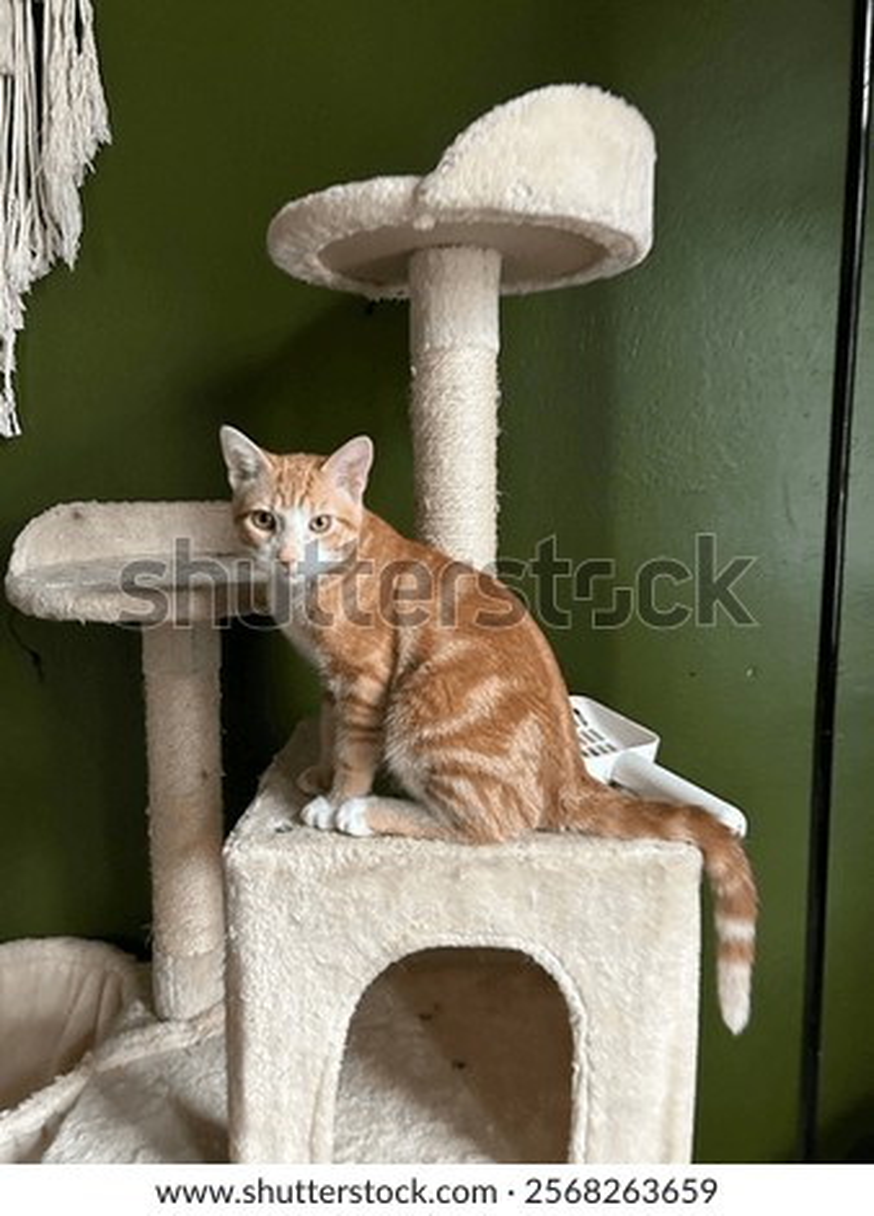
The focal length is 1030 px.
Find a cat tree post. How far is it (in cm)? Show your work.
Location: (456, 397)
Edges: (453, 247), (458, 557)
Apparent size = √((458 − 453)² + (557 − 247)²) = 310 px
Real size ≈ 26.4 cm
Distance = focal length × real size / apparent size = 1030 × 26.4 / 310 = 87.7 cm
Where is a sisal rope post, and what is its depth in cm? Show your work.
Location: (184, 818)
Edges: (179, 627), (190, 1015)
Apparent size = √((190 − 179)² + (1015 − 627)²) = 388 px
Real size ≈ 36.4 cm
Distance = focal length × real size / apparent size = 1030 × 36.4 / 388 = 96.6 cm
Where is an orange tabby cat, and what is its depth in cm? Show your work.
Location: (446, 692)
Edges: (223, 448), (746, 987)
Apparent size = √((746 − 223)² + (987 − 448)²) = 751 px
Real size ≈ 55.2 cm
Distance = focal length × real size / apparent size = 1030 × 55.2 / 751 = 75.7 cm
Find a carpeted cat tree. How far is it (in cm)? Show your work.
Location: (451, 893)
Edges: (435, 1157), (497, 109)
Apparent size = √((497 − 435)² + (1157 − 109)²) = 1050 px
Real size ≈ 73.9 cm
Distance = focal length × real size / apparent size = 1030 × 73.9 / 1050 = 72.5 cm
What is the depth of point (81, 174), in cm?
102.6
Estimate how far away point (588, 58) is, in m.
1.007
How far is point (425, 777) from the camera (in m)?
0.734
